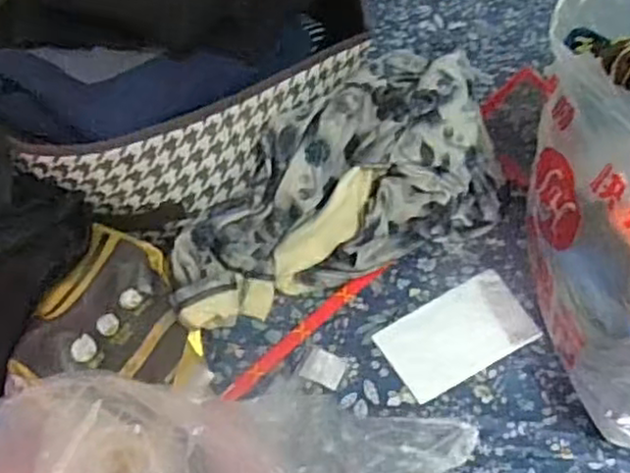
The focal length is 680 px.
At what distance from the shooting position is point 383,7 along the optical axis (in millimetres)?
997

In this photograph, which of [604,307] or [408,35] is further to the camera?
[408,35]

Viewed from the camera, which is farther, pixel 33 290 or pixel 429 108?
pixel 429 108

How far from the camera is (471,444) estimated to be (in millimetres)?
595

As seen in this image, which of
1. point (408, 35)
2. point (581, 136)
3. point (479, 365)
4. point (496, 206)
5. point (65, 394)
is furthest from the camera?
point (408, 35)

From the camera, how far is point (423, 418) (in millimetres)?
618

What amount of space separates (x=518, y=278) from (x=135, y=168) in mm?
405

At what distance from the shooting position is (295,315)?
696 mm

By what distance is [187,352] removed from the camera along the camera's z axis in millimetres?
612

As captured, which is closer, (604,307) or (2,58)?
(604,307)

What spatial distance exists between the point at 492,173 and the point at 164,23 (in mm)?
384

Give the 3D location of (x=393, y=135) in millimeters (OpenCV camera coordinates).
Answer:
(77, -100, 669)

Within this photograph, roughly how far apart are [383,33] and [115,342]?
1.944ft

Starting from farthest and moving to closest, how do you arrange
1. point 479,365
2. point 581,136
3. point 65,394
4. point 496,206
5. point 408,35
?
1. point 408,35
2. point 496,206
3. point 479,365
4. point 581,136
5. point 65,394

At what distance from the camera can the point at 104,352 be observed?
1.892 feet

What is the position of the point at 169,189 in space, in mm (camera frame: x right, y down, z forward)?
(-137, -44, 647)

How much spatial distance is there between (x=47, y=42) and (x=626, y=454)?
2.214ft

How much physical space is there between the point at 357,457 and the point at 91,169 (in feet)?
1.117

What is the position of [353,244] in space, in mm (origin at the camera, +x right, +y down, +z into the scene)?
(39, 8, 682)

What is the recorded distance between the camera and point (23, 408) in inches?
20.80

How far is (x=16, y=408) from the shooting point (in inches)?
20.86

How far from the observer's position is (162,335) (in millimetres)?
597

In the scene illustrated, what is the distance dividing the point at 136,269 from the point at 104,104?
16.8cm
